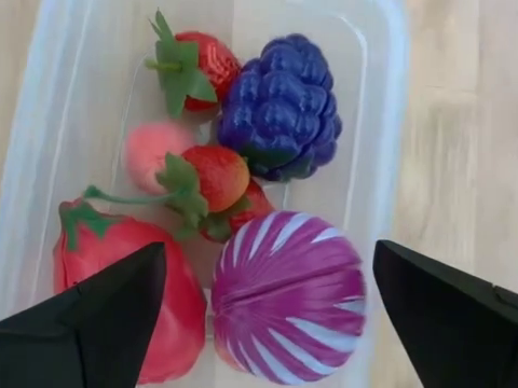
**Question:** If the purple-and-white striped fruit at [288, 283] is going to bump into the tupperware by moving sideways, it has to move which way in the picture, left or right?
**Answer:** left

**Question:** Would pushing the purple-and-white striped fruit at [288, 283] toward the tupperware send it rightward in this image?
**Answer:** no

